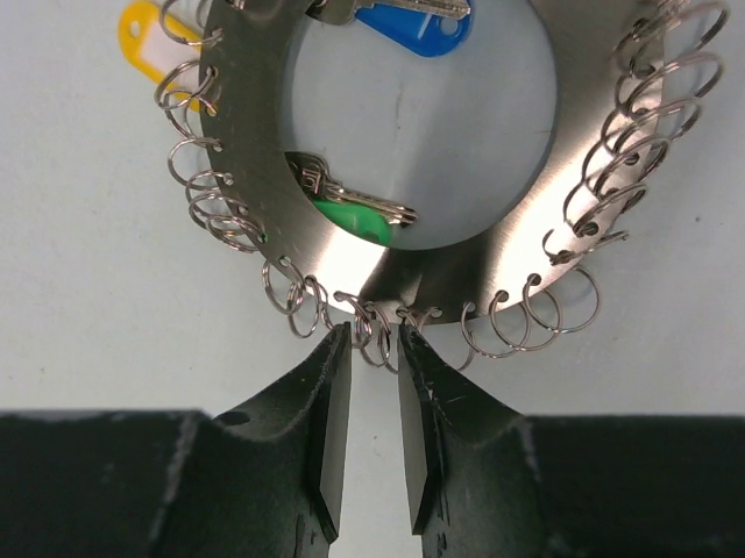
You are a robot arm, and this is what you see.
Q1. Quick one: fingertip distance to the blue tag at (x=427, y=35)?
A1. Approximately 9.4 cm.

